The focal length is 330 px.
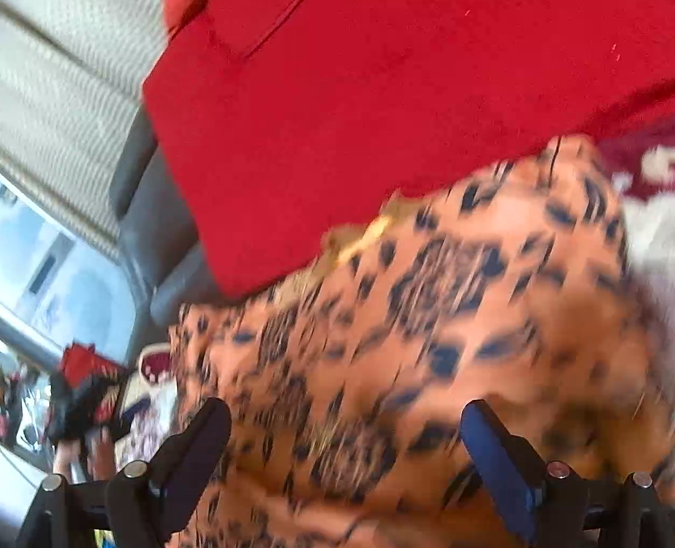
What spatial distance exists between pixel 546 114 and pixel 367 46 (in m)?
0.203

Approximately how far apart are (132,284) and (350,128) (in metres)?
1.047

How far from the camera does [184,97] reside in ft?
1.584

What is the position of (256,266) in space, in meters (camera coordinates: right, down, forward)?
(-0.125, -0.012, 0.499)

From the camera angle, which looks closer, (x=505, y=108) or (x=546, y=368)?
(x=546, y=368)

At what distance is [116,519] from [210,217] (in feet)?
1.743

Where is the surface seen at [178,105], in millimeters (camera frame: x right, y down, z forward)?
(-287, -315, 495)

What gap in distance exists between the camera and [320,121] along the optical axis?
0.376 meters

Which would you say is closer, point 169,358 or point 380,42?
point 380,42

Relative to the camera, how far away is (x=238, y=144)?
45.5 cm

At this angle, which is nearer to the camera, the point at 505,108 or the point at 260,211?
the point at 505,108

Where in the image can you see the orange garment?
(443, 350)

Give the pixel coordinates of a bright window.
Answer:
(15, 264)

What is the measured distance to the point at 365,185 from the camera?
0.368 metres

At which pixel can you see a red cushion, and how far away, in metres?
[417,66], 0.283 metres

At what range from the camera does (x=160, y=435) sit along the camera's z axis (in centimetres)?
50.2

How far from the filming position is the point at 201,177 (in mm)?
514

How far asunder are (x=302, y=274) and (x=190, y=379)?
202mm

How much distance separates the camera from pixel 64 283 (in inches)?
38.67

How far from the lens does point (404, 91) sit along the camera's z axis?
30.1 cm
